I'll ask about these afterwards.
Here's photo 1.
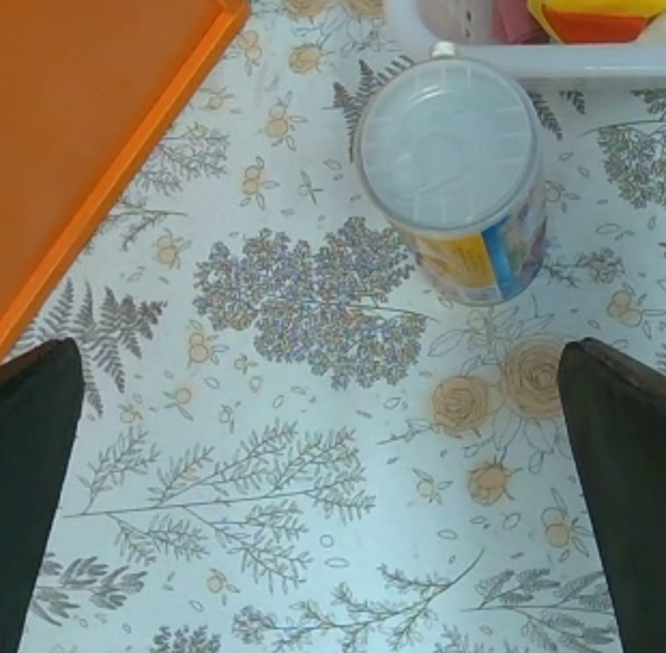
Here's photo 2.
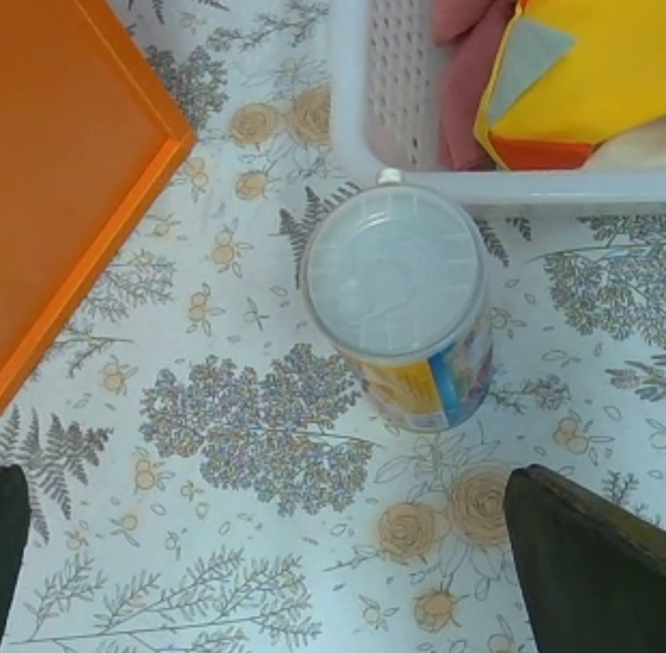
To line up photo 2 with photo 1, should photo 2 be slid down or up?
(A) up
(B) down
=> A
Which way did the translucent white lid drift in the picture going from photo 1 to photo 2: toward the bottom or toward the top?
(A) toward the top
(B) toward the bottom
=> B
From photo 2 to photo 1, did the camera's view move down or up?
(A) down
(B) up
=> A
